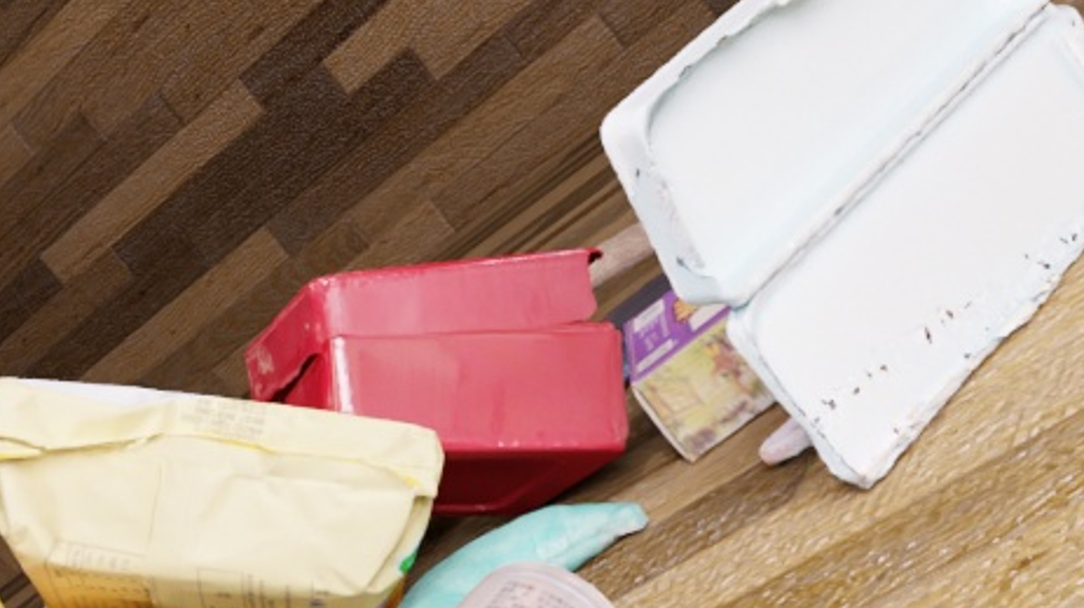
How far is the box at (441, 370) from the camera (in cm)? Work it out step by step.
Opposite edges: (247, 387), (626, 387)
True span ≈ 15.6 cm
Span in pixels = 626 - 247 = 379 px
Focal length ≈ 2150 px
Depth = focal length * true span / span in pixels = 2150 * 15.6 / 379 = 88.5 cm
